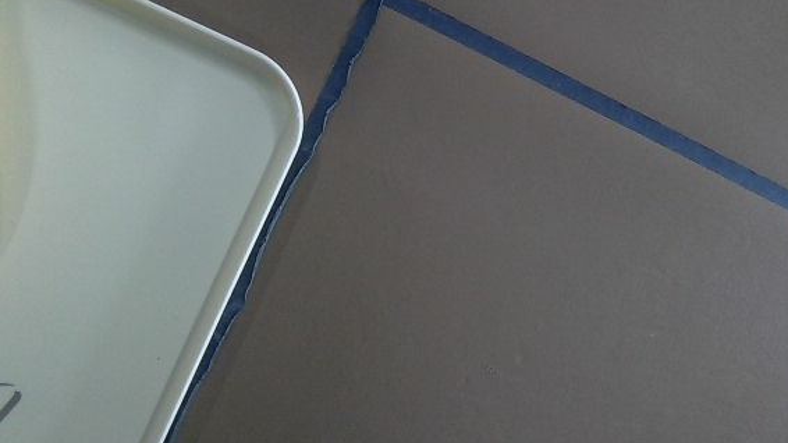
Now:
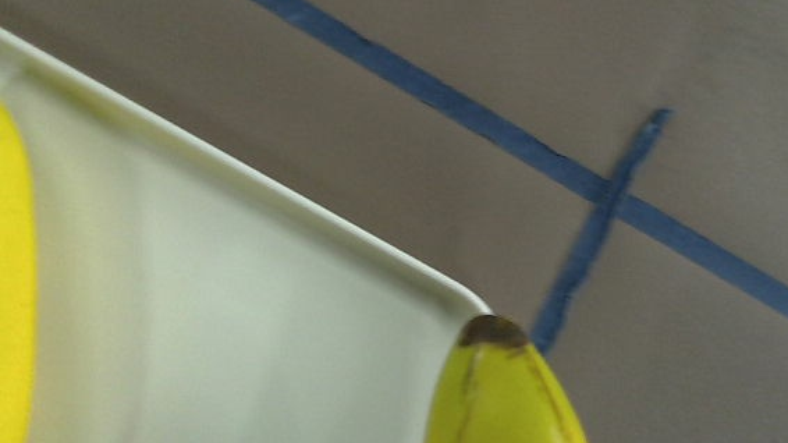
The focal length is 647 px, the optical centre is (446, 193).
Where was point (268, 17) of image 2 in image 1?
out of view
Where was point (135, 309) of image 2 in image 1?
out of view
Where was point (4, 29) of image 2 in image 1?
out of view
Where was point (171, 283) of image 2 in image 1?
out of view
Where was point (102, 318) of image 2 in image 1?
out of view
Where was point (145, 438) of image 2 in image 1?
out of view
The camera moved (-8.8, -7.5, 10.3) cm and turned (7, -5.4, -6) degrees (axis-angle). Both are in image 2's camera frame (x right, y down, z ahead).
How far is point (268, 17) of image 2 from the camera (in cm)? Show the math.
Match in image 1: out of view, so can't triangulate
Estimated depth ≈ 21.6 cm
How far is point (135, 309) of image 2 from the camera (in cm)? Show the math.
Match in image 1: out of view, so can't triangulate
Estimated depth ≈ 20.3 cm
